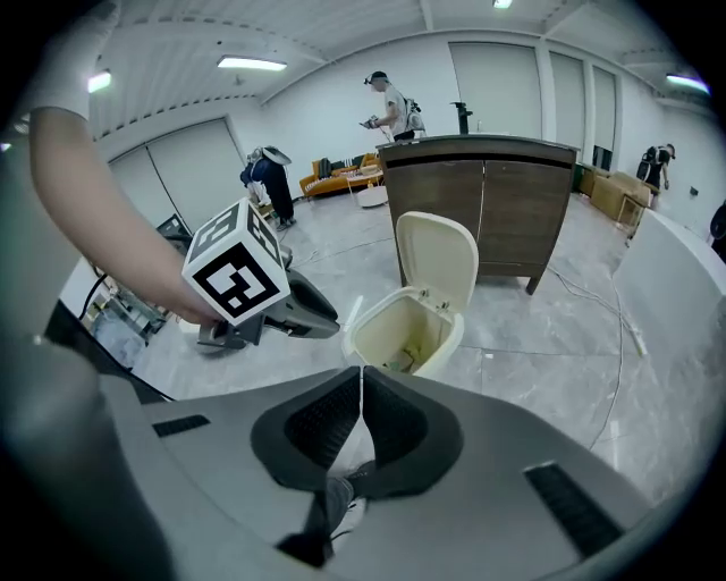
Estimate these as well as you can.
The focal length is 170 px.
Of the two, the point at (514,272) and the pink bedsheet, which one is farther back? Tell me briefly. I don't see any pink bedsheet in this image.
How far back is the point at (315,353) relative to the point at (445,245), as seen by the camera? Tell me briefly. 20.9 in farther.
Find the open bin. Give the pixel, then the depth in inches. (374,329), 18.7 in
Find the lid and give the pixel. (437,257)
